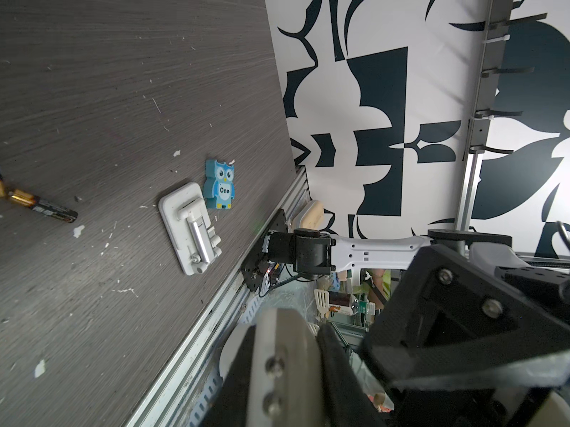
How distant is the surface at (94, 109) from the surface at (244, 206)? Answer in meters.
0.272
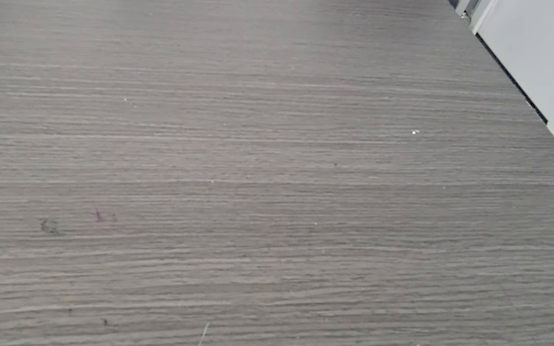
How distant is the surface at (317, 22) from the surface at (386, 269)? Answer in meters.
0.213
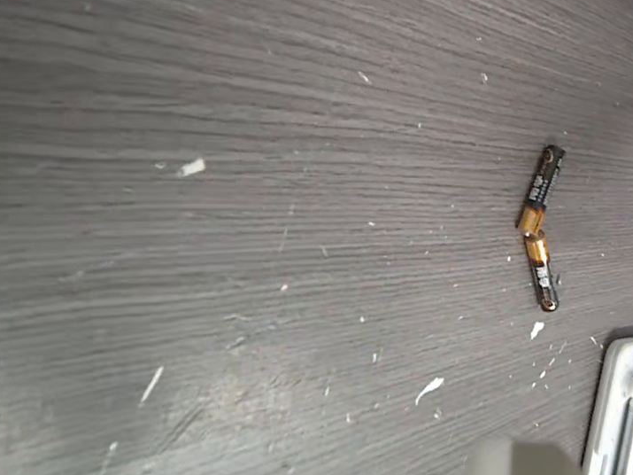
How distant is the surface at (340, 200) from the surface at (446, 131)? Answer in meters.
0.054
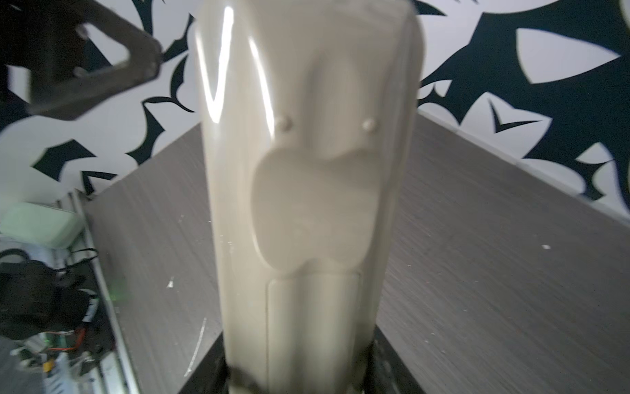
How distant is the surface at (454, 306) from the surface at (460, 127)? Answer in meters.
0.357
